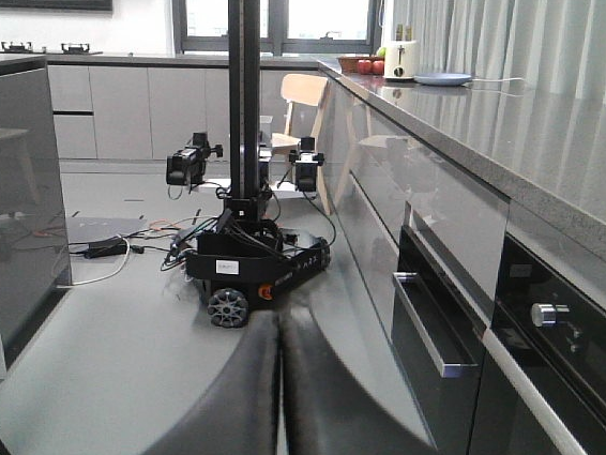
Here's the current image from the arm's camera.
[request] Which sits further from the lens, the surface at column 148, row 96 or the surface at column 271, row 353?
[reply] The surface at column 148, row 96 is the more distant one.
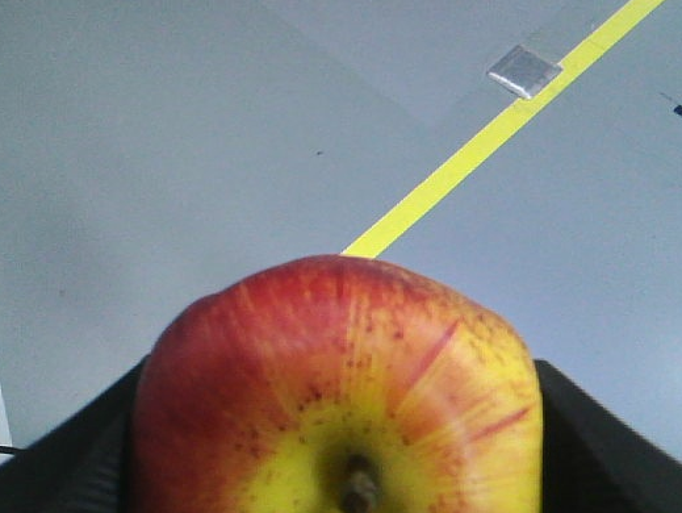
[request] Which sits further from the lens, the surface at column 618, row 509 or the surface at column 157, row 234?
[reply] The surface at column 157, row 234 is the more distant one.
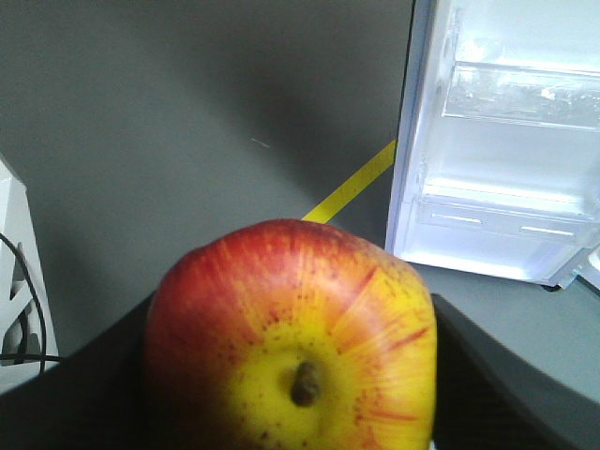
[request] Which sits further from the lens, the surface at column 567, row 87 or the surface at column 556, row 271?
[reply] The surface at column 556, row 271 is the more distant one.
